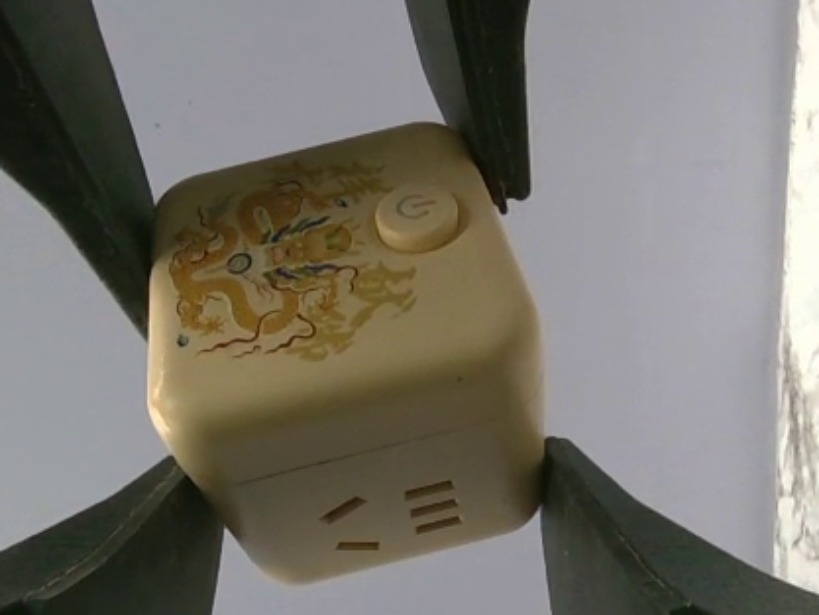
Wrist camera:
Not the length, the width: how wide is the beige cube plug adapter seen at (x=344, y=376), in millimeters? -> approx. 55 mm
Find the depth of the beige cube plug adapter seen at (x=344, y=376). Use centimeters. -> approx. 10.3 cm
